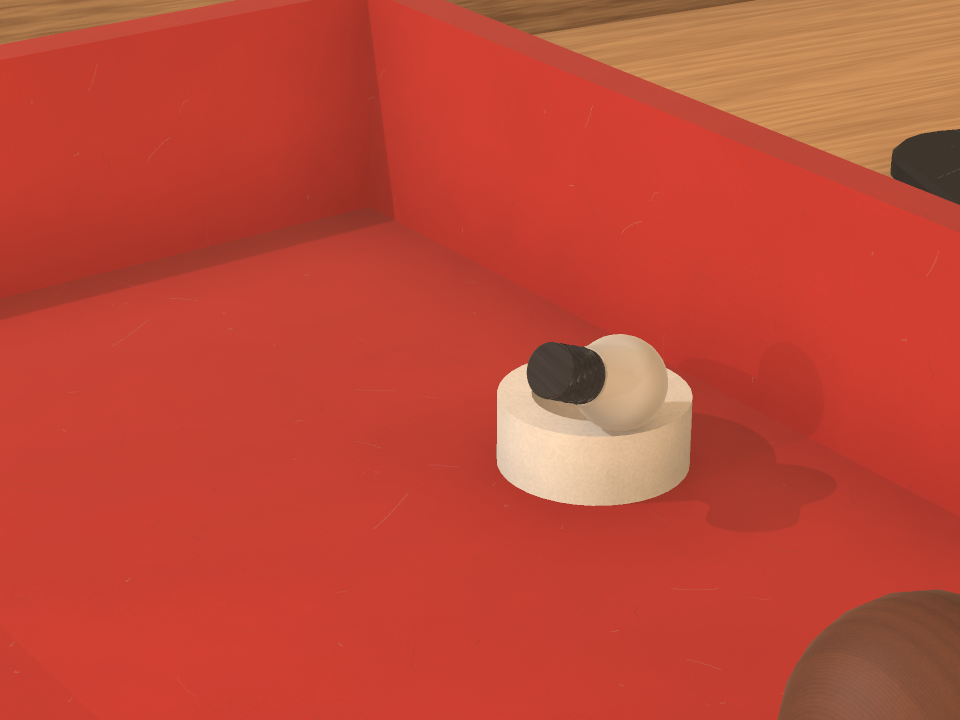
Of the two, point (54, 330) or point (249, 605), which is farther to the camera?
point (54, 330)

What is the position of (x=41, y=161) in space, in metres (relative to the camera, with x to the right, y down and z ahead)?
(-0.128, -0.058, 0.713)

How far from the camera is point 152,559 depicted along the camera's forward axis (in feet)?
1.896

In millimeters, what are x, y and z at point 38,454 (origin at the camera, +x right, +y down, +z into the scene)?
(-113, 24, 628)

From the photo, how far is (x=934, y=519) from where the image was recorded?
0.598 m

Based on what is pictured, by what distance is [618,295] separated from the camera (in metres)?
0.691

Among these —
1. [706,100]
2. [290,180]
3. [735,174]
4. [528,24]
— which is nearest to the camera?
[735,174]

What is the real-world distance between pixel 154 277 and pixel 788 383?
20.5 centimetres

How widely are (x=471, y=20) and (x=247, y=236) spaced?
10.0cm

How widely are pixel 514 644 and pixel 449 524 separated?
5.8cm

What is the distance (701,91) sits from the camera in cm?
90.9

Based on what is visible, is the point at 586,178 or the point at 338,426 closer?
the point at 338,426

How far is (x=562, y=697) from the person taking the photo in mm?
524

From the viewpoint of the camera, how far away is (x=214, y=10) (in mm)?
739

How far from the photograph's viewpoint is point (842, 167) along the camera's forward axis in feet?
2.020

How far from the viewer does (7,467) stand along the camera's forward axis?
0.621 metres

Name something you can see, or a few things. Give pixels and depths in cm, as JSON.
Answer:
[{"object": "bulb", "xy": [602, 379], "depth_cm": 57.9}]

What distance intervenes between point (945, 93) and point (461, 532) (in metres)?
0.390
